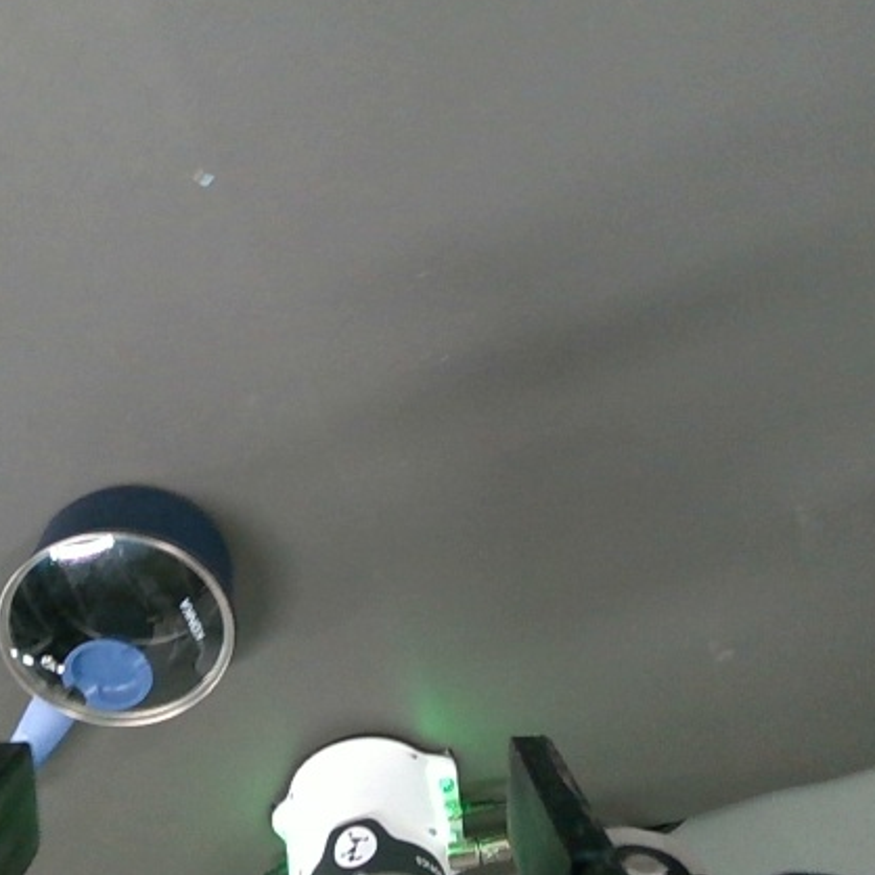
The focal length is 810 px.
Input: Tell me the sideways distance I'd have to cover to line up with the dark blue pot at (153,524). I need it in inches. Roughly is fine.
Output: Looks like 5 in to the left.
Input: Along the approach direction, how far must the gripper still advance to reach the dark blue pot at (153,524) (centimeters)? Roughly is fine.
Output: Close to 43 cm.
